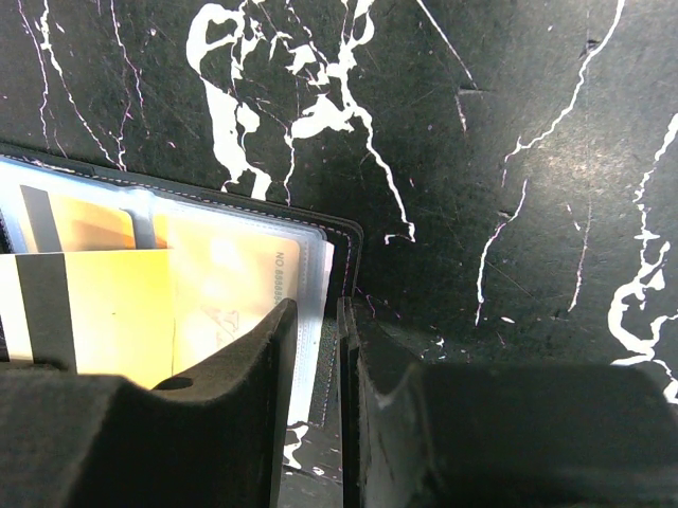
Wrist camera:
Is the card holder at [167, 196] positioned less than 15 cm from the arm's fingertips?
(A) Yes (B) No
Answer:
A
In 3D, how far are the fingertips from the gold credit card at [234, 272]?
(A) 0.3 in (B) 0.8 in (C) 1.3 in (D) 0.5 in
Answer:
C
